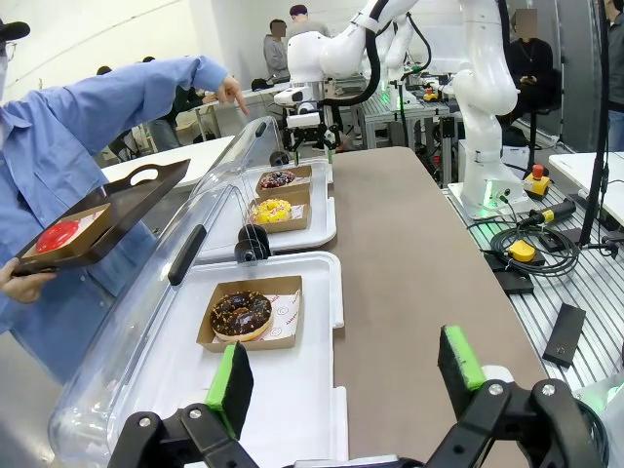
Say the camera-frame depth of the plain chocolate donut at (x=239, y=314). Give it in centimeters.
roughly 50 cm

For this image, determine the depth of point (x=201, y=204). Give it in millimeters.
roughly 482 mm

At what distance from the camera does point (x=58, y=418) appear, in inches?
roughly 8 in

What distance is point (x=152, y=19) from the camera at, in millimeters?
roughly 3341 mm

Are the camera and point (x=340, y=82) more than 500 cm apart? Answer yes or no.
no

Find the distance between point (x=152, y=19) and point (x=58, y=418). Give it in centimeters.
roughly 450 cm

